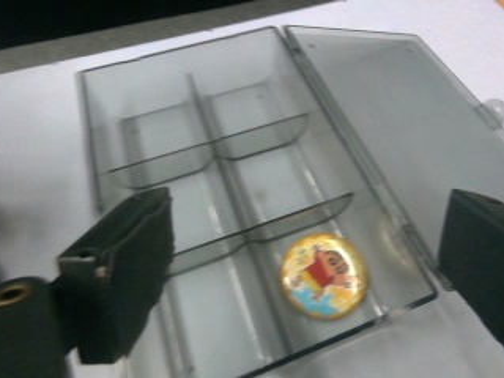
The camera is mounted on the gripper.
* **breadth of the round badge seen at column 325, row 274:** 4.3 cm
